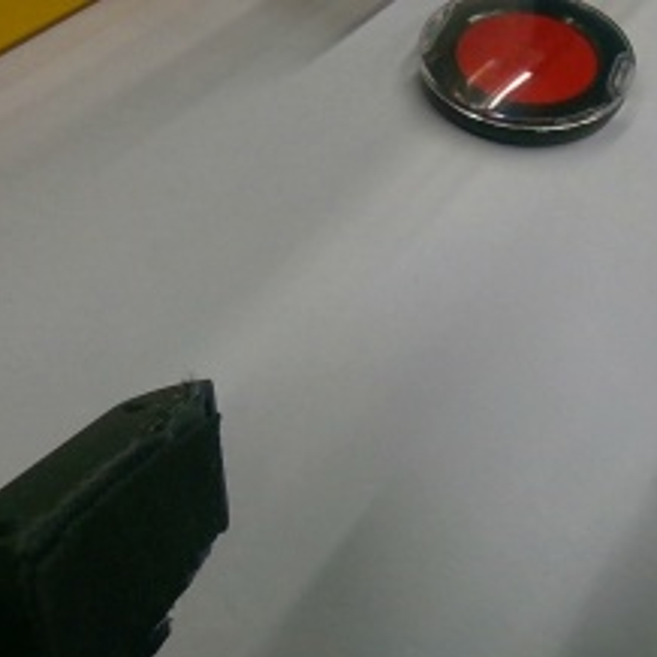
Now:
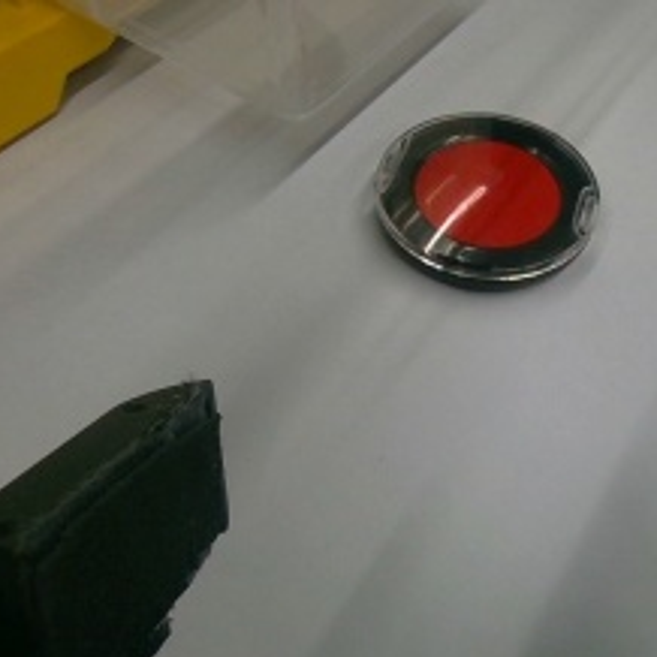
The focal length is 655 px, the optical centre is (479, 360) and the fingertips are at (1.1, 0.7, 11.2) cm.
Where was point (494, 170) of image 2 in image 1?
[532, 39]
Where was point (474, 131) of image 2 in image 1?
[514, 4]
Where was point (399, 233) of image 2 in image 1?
[441, 90]
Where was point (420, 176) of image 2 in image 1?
[461, 43]
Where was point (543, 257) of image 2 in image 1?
[577, 110]
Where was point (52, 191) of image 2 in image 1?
[117, 51]
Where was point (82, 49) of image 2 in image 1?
out of view
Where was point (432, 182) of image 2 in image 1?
[473, 49]
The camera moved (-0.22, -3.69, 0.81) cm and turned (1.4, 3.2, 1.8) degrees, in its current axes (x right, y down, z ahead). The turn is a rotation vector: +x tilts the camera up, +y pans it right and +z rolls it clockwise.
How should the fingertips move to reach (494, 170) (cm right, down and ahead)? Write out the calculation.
In image 1: (532, 39)
Lens distortion: small
Corrected for the turn = (532, 39) rotated by (-1.4, -3.2, -1.8) degrees = (485, 58)
Disparity in y = 58 - 170 = -112 px
Pixels from centre = 58 - 360 = -302 px
Depth = (focal length · move down - pixels from centre · move ahead) / disparity = (655 · (-3.69) - (-302) · 0.81) / (-112) = (-2416.95 - (-244.62)) / (-112) = -2172.33 / (-112) = 19.4 cm
Right of the camera = (x - centre x) · depth / focal length = (494 - 479) · 19.4 / 655 = 0.4 cm
Down from the camera = (y - centre y) · depth / focal length = (170 - 360) · 19.4 / 655 = -5.6 cm
Offset = (right, down, depth) - fingertips = (0.4, -5.6, 19.4) - (1.1, 0.7, 11.2) = (-0.7, -6.3, 8.2) cm
Between the fingers? no
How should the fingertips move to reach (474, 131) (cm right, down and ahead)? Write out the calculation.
In image 1: (514, 4)
Lens distortion: small
Corrected for the turn = (514, 4) rotated by (-1.4, -3.2, -1.8) degrees = (466, 24)
Disparity in y = 24 - 131 = -107 px
Pixels from centre = 24 - 360 = -336 px
Depth = (focal length · move down - pixels from centre · move ahead) / disparity = (655 · (-3.69) - (-336) · 0.81) / (-107) = (-2416.95 - (-272.16)) / (-107) = -2144.79 / (-107) = 20.0 cm
Right of the camera = (x - centre x) · depth / focal length = (474 - 479) · 20.0 / 655 = -0.2 cm
Down from the camera = (y - centre y) · depth / focal length = (131 - 360) · 20.0 / 655 = -7.0 cm
Offset = (right, down, depth) - fingertips = (-0.2, -7.0, 20.0) - (1.1, 0.7, 11.2) = (-1.3, -7.7, 8.8) cm
Between the fingers? no
